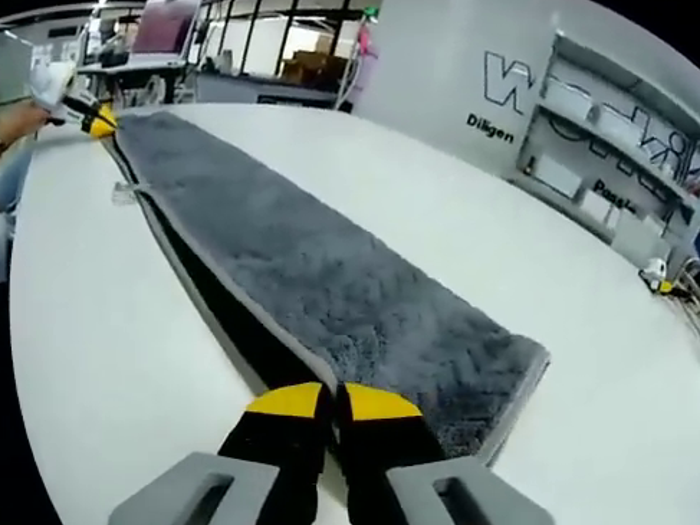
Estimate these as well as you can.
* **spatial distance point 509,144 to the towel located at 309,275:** 268.4 centimeters.
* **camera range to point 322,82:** 276.2 centimeters.
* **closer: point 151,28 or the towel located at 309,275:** The towel located at 309,275.
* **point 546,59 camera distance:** 174.1 centimeters.
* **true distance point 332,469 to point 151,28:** 114.1 centimeters.
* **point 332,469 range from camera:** 11.7 centimeters.
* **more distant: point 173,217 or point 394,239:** Point 394,239.
